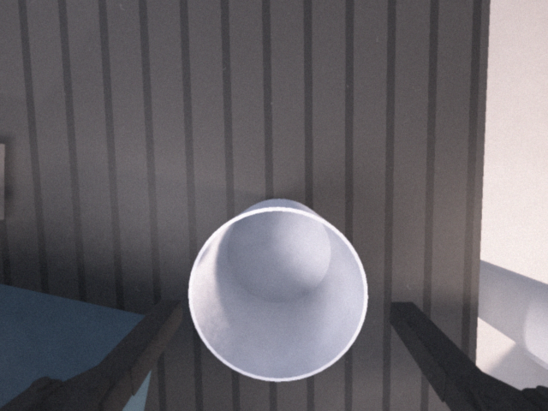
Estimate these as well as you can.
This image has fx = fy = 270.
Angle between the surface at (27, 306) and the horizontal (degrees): 90°
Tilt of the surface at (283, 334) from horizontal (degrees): 90°
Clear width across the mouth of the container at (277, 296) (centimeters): 10.4 centimetres
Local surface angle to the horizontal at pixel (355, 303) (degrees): 90°
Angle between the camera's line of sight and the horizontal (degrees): 86°
